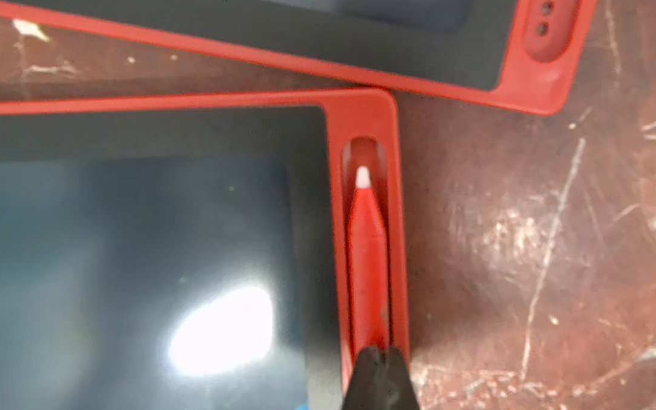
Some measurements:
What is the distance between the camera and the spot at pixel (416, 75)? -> It's roughly 8.0cm from the lens.
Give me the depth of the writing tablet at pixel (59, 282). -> About 10.7cm.
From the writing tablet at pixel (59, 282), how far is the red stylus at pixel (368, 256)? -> roughly 7.3cm
